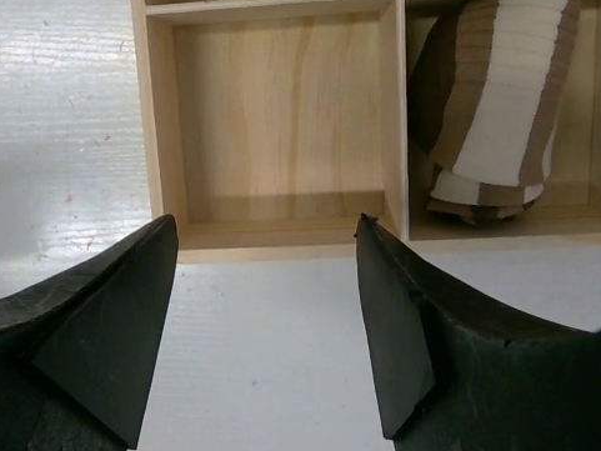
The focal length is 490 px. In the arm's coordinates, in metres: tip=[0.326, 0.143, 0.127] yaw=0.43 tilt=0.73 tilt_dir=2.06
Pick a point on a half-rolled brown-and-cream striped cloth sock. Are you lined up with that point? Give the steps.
Half-rolled brown-and-cream striped cloth sock: at (487, 81)
Spot straight below the gripper: (286, 173)
Error right in the image ~ 0.086 m
Error up in the image ~ 0.046 m
Image right, in the arm's axes = (cos(yaw), sin(yaw)) = (cos(0.43), sin(0.43)) = (0.909, 0.417)
Image up, in the arm's axes = (-sin(yaw), cos(yaw)) = (-0.417, 0.909)
Move = error right * image right + error up * image up = 0.086 * (0.909, 0.417) + 0.046 * (-0.417, 0.909) = (0.059, 0.078) m
New position = tip + move = (0.326, 0.143) + (0.059, 0.078) = (0.385, 0.221) m
Distance to move = sqrt(0.059**2 + 0.078**2) = 0.098 m
Lined up (within 0.02 m)? 0.098 >= 0.02, so no
